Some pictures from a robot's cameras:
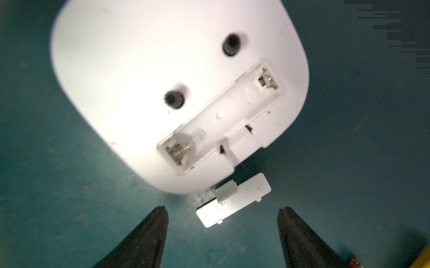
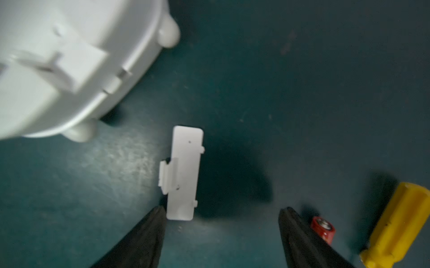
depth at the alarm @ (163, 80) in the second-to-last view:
7.3 centimeters
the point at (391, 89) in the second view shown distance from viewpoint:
10.3 centimeters
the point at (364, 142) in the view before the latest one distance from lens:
12.2 centimeters
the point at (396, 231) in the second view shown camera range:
11.0 centimeters
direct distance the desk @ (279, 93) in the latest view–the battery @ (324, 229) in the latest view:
9.3 centimeters
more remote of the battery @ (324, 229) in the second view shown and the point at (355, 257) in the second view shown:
the point at (355, 257) in the second view shown
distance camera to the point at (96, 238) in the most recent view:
9.8 centimeters
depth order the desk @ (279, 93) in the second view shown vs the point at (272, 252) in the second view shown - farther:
the point at (272, 252) in the second view shown
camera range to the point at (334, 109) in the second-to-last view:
11.4 centimeters
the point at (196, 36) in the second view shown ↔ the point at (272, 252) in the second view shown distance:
15.2 centimeters
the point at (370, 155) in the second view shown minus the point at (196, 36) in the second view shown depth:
2.9 centimeters
